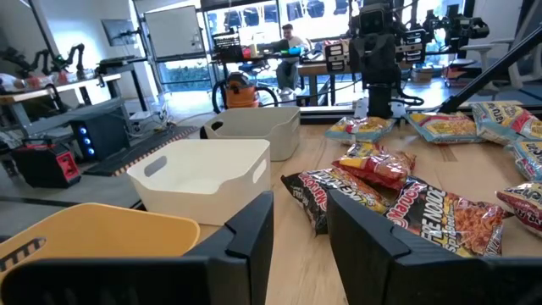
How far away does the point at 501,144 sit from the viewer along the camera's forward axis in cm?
52.9

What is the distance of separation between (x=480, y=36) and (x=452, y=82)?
87.8cm

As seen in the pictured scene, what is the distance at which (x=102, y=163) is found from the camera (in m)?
2.74

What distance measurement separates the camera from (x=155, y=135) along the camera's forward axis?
3.39 metres

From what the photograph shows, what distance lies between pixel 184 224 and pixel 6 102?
9.879 feet

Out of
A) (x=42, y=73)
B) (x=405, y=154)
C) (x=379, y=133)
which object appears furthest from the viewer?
(x=42, y=73)

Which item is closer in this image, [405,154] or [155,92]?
[405,154]

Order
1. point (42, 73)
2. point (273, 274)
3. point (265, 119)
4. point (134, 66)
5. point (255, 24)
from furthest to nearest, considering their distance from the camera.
point (255, 24) → point (134, 66) → point (42, 73) → point (265, 119) → point (273, 274)

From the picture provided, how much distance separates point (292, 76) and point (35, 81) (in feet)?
8.46

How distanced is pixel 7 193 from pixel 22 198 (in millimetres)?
285

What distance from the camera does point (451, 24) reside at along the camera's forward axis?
6.607ft

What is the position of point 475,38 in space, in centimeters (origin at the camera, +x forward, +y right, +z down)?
(191.2, 142.5, -82.7)

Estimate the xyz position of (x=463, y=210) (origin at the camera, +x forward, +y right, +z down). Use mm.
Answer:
(295, 207, 59)

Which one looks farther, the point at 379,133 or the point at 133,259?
the point at 379,133

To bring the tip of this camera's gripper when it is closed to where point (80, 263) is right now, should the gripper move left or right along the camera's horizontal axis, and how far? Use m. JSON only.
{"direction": "left", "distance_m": 0.035}

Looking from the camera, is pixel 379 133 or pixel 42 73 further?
pixel 42 73

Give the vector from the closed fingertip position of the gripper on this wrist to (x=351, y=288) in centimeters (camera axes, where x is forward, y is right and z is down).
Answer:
(-3.0, 1.3, 1.9)

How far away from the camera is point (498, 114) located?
0.54 metres

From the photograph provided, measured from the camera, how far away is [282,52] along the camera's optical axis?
3.23 meters

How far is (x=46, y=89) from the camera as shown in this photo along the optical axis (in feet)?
8.13

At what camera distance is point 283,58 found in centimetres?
330.1

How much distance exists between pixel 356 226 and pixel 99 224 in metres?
0.35

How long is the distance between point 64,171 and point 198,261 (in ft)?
9.53

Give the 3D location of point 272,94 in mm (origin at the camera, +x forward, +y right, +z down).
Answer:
(3408, -15, -761)

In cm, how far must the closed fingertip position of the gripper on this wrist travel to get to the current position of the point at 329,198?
1.5

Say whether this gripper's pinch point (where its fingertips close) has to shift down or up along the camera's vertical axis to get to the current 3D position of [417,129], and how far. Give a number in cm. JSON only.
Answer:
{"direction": "up", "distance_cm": 7.7}

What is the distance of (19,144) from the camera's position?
8.251 ft
